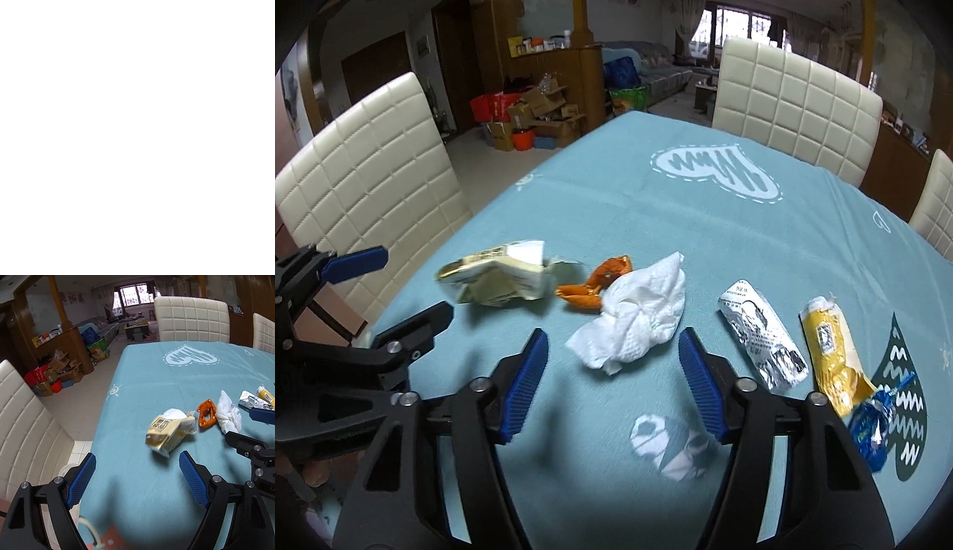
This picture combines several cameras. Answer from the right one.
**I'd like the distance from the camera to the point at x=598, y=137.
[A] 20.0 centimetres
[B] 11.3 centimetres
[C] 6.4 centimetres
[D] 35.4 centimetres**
[D] 35.4 centimetres

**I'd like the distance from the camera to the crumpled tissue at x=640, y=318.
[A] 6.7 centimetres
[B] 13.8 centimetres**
[B] 13.8 centimetres

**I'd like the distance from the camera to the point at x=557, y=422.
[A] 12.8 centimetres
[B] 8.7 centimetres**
[A] 12.8 centimetres

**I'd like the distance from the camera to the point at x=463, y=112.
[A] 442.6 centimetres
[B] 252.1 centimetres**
[B] 252.1 centimetres

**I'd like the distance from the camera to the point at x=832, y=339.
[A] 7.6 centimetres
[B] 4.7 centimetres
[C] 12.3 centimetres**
[C] 12.3 centimetres

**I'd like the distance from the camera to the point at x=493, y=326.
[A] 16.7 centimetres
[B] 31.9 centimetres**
[A] 16.7 centimetres

